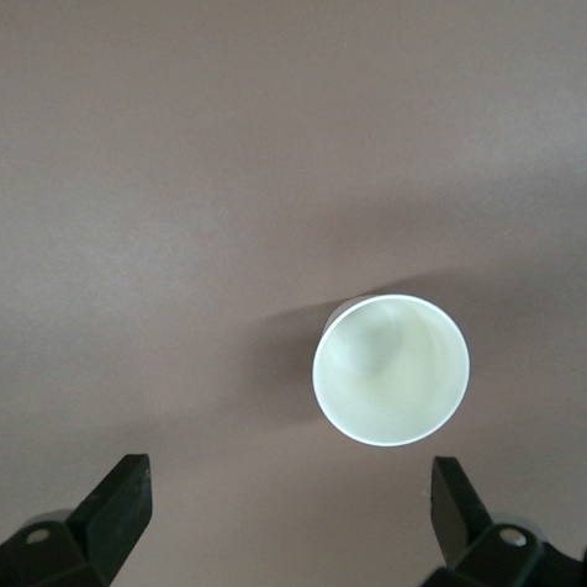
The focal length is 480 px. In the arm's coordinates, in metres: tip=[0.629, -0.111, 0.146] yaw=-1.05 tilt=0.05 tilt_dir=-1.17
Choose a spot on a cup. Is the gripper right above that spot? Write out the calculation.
Cup: pixel (392, 360)
Spot straight below the gripper: (293, 373)
Offset right in the picture ≈ 0.066 m
Offset up in the picture ≈ 0.008 m
Picture right, in the arm's axes = (cos(yaw), sin(yaw)) = (cos(-1.05), sin(-1.05)) = (0.498, -0.867)
Picture up, in the arm's axes = (-sin(yaw), cos(yaw)) = (0.867, 0.498)
Move = offset right × picture right + offset up × picture up = 0.066 × (0.498, -0.867) + 0.008 × (0.867, 0.498) = (0.040, -0.053) m
Goal = tip + move = (0.629, -0.111) + (0.040, -0.053) = (0.669, -0.164) m
Distance to move = √(0.040² + (-0.053)²) = 0.066 m
Lined up (within 0.02 m)? 0.066 ≥ 0.02, so no
